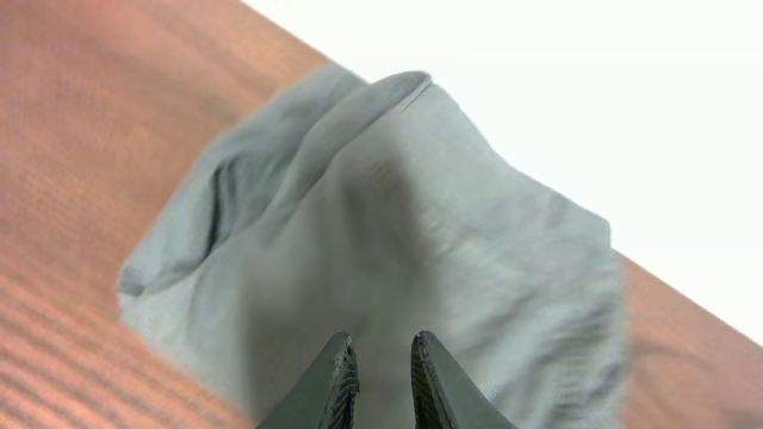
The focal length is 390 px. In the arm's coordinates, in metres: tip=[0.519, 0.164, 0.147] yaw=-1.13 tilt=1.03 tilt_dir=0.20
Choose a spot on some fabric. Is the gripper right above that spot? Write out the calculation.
Fabric: pixel (351, 222)
Going straight down, the gripper lands at: (282, 400)
Error right in the picture ≈ 0.022 m
Error up in the picture ≈ 0.099 m
Picture right, in the arm's axes = (cos(yaw), sin(yaw)) = (cos(-1.13), sin(-1.13)) = (0.427, -0.904)
Picture up, in the arm's axes = (-sin(yaw), cos(yaw)) = (0.904, 0.427)
Move = error right × picture right + error up × picture up = 0.022 × (0.427, -0.904) + 0.099 × (0.904, 0.427) = (0.099, 0.022) m
Target = tip + move = (0.519, 0.164) + (0.099, 0.022) = (0.618, 0.186) m
Length of the move = √(0.099² + 0.022²) = 0.101 m
Lined up (within 0.02 m)? 0.101 ≥ 0.02, so no
